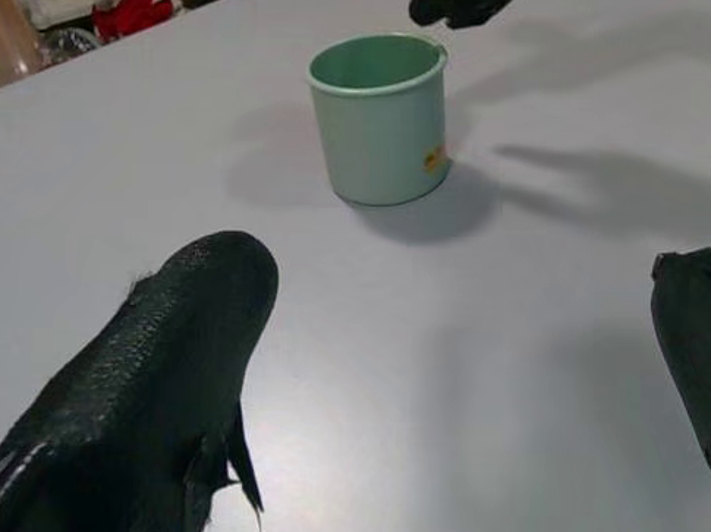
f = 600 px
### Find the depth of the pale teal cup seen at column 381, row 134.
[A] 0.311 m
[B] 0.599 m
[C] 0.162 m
A

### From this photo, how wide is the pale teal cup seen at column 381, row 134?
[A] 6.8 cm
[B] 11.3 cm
A

